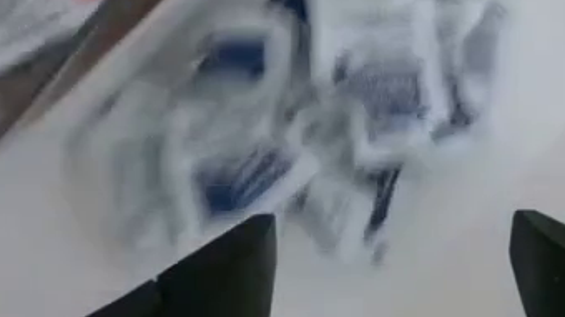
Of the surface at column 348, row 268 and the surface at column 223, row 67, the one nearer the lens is the surface at column 223, row 67.
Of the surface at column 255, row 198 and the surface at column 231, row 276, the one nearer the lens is the surface at column 231, row 276.
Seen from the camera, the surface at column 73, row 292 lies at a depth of 7.5 in.
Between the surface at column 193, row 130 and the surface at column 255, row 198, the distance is 1.1 in.
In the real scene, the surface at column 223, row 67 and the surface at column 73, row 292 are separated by 3.6 in, point to point.
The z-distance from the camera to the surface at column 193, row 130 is 6.8 in.
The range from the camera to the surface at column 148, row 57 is 6.8 in.
